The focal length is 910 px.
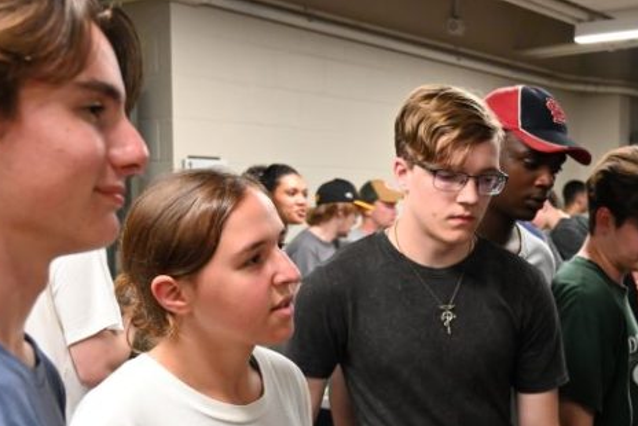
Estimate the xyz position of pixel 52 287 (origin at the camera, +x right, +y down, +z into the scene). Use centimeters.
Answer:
(-65, 19, 230)

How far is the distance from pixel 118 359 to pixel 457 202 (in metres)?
1.04

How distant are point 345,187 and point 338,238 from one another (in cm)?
30

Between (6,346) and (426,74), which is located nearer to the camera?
(6,346)

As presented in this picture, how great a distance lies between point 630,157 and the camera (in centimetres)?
209

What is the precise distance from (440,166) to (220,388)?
668 millimetres

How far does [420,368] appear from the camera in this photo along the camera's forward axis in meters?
1.71

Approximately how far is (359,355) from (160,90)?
414 centimetres

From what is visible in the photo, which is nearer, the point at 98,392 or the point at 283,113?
the point at 98,392

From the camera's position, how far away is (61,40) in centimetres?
82

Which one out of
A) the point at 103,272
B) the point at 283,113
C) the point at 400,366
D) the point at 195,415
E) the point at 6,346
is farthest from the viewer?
the point at 283,113

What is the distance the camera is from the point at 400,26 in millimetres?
7292

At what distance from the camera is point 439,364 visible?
1700 millimetres

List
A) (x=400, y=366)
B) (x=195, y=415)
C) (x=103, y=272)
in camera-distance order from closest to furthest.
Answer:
(x=195, y=415) < (x=400, y=366) < (x=103, y=272)

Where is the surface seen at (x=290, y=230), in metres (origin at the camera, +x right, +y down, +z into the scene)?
(-0.19, 0.12, 6.28)

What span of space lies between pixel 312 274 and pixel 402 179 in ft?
0.87

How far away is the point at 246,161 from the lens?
6044 mm

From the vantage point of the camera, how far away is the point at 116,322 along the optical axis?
2.32 m

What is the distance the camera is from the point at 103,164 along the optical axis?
2.84 ft

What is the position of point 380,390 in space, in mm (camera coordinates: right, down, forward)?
(118, 345, 1743)

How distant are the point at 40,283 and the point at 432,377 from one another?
97cm

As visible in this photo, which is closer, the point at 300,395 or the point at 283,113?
the point at 300,395

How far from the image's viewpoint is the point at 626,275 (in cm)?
221
